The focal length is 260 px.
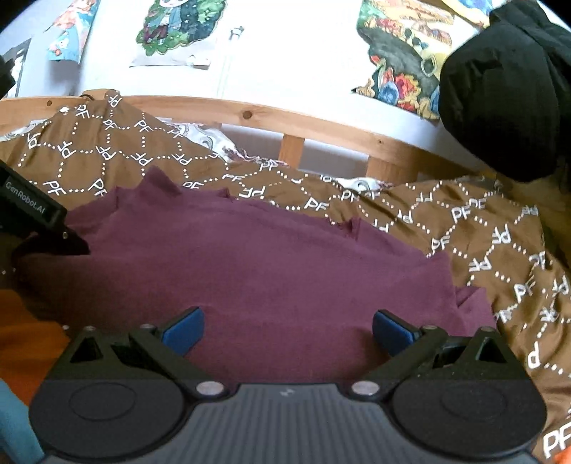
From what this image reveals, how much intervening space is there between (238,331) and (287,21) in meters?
0.670

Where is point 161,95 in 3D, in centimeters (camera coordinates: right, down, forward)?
(-29.9, -35.8, 49.1)

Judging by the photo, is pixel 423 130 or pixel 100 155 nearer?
pixel 100 155

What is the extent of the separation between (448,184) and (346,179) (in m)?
0.204

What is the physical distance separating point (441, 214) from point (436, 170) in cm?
22.4

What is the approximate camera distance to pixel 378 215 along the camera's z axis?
1.191ft

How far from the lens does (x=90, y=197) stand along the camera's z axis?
0.262 meters

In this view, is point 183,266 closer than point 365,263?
Yes

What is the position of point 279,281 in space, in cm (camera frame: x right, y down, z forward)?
(-0.8, 2.9, 22.8)

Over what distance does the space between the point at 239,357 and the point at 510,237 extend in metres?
0.369

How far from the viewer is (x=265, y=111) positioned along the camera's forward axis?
0.499 m

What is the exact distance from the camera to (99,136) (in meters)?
0.308

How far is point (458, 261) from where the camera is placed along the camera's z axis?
28.7 centimetres

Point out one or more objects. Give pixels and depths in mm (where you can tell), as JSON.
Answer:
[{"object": "wooden bed rail", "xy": [285, 121], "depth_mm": 505}, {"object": "black garment", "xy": [506, 89]}]

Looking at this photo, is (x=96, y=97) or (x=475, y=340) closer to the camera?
(x=475, y=340)

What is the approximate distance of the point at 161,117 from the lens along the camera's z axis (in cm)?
50.4

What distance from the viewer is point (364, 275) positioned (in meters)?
0.262

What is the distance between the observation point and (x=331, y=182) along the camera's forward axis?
1.411 feet
